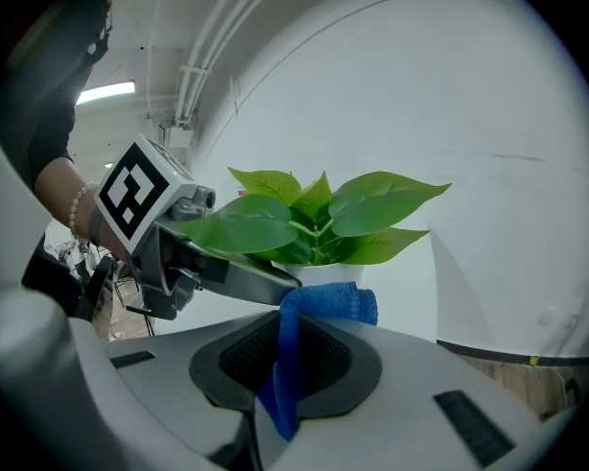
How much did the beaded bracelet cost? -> Can't tell from the photo.
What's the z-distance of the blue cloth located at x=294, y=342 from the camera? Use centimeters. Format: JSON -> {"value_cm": 8.7}
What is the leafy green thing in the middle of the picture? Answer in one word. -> Plant
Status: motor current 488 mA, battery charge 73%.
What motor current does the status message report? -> The reported motor current is 488 mA.
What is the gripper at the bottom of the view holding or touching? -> A blue cloth.
